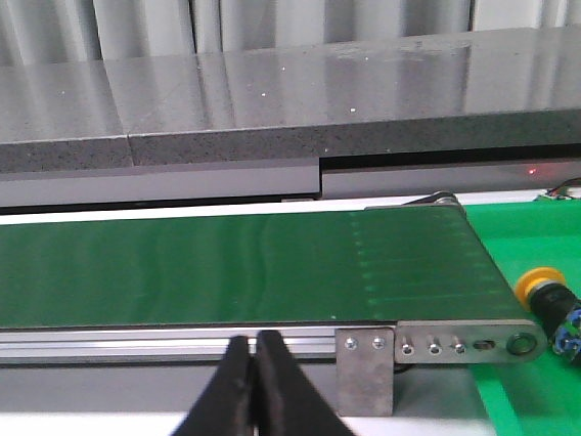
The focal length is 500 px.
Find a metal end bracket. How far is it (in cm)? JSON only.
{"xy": [366, 369], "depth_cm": 29.8}
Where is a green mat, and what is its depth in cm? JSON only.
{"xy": [530, 389], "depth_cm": 31.4}
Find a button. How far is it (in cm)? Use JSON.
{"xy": [547, 292], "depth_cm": 35.2}
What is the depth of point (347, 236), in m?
0.378
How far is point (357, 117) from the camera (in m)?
0.559
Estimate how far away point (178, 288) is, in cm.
33.7
